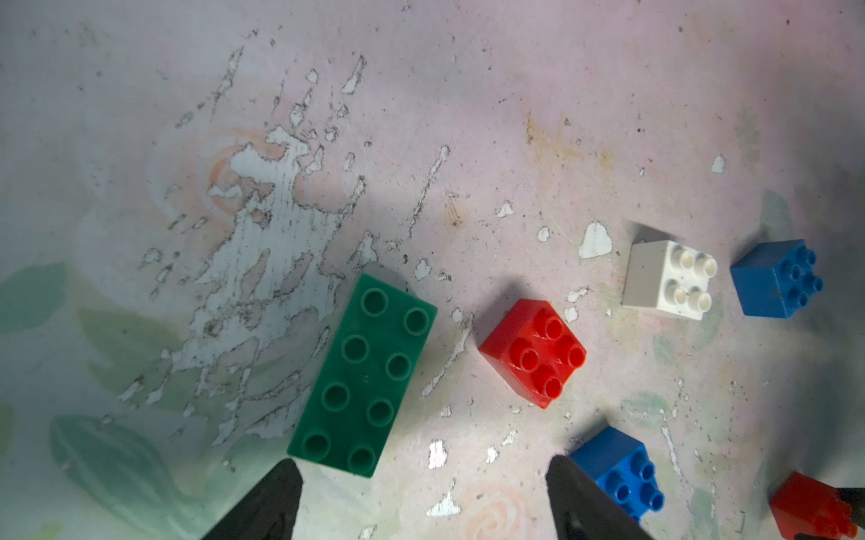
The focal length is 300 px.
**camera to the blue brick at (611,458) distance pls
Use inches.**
5.7

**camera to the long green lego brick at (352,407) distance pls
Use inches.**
4.2

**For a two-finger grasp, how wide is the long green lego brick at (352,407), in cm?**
3.0

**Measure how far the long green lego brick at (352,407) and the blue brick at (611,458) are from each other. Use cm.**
12.6

